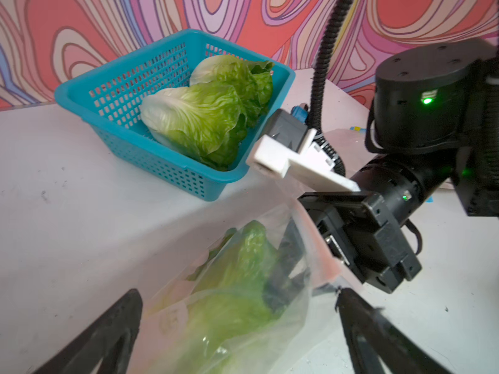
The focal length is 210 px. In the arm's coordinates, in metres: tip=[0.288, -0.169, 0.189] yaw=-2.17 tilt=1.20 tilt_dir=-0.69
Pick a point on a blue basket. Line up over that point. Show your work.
Blue basket: pixel (104, 95)
Spot straight below the gripper: (203, 347)
Error right in the picture ~ -0.187 m
Error up in the picture ~ 0.279 m
Picture right, in the arm's axes = (cos(yaw), sin(yaw)) = (cos(-2.17), sin(-2.17)) = (-0.564, -0.826)
Picture up, in the arm's axes = (-sin(yaw), cos(yaw)) = (0.826, -0.564)
Move = error right * picture right + error up * picture up = -0.187 * (-0.564, -0.826) + 0.279 * (0.826, -0.564) = (0.336, -0.003) m
Goal = tip + move = (0.288, -0.169) + (0.336, -0.003) = (0.624, -0.172) m
Distance to move = sqrt(0.336**2 + (-0.003)**2) = 0.336 m
Lined up before the move (within 0.02 m)? 0.336 >= 0.02, so no
